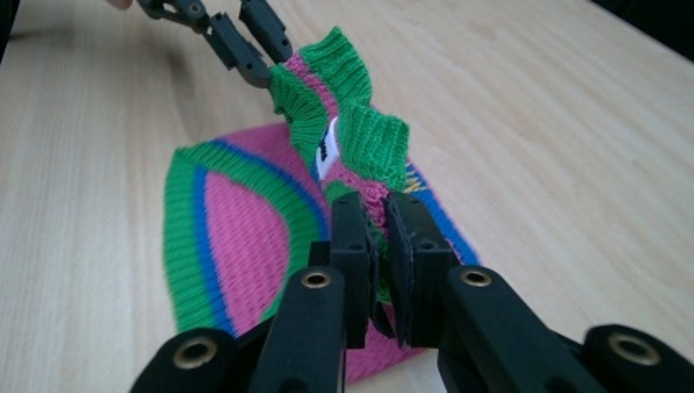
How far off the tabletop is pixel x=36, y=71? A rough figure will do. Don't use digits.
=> Zero millimetres.
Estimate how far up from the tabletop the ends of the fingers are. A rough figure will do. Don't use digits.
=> Eighty millimetres.
